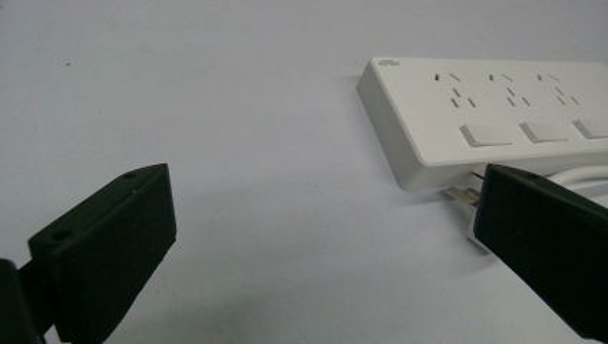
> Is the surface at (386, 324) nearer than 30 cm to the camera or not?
yes
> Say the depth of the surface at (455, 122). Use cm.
17.8 cm
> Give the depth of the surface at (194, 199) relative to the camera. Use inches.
5.9 in
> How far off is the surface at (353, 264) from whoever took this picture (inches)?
5.8 in
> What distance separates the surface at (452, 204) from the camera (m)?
0.177 m
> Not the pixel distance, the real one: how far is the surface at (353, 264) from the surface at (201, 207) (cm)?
7.7 cm
